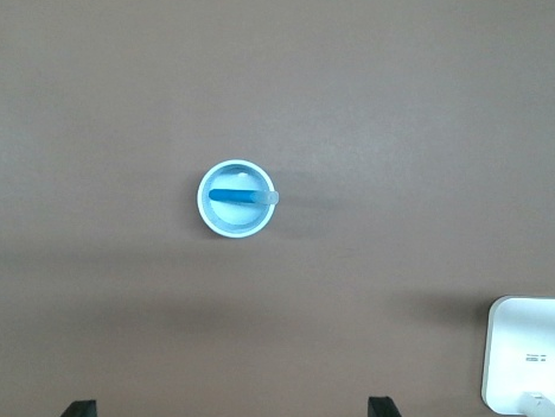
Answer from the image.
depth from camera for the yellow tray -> Not in frame.
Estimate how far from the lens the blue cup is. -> 574 millimeters.
